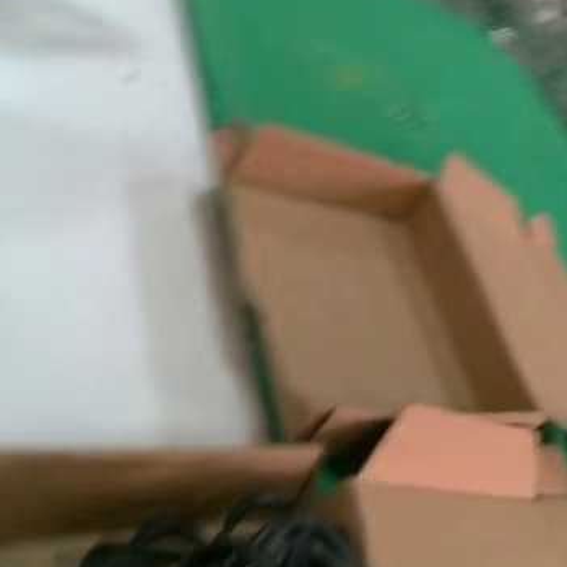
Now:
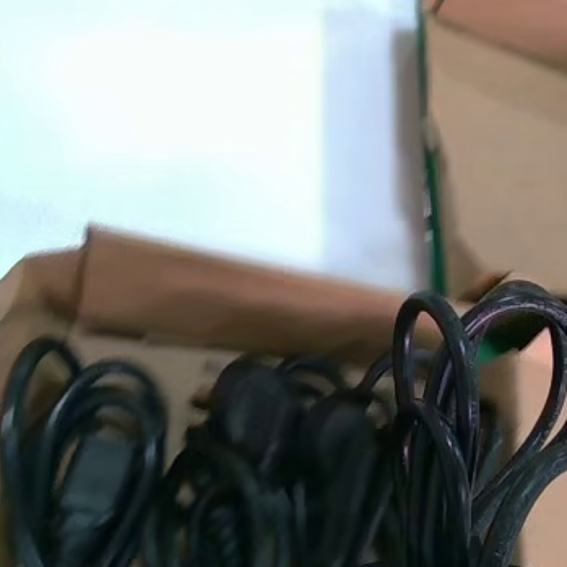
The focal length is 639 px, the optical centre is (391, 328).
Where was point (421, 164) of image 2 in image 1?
[240, 314]
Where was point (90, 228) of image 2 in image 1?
out of view
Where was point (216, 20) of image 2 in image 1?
[19, 206]
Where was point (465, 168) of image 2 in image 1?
[280, 311]
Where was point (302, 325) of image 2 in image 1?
[152, 495]
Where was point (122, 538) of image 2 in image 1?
out of view
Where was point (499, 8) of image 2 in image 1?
[288, 166]
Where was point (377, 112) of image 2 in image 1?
[191, 272]
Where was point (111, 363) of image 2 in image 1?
out of view
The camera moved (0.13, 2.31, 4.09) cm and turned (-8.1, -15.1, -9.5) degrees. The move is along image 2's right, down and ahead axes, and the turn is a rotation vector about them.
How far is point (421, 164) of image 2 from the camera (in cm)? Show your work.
In image 1: (240, 314)
Lens distortion: small
With the camera's turn undone = (240, 314) rotated by (8.1, 15.1, 9.5) degrees = (422, 213)
Disparity in y = 213 - 164 = 49 px
Pixels from centre = 213 - 328 = -115 px
Depth = (focal length × move down - pixels from centre × move ahead) / disparity = (639 × 2.31 - (-115) × 4.09) / 49 = (1476.09 - (-470.35)) / 49 = 1946.44 / 49 = 39.7 cm
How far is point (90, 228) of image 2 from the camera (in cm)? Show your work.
In image 1: out of view, so can't triangulate
Depth ≈ 23.0 cm
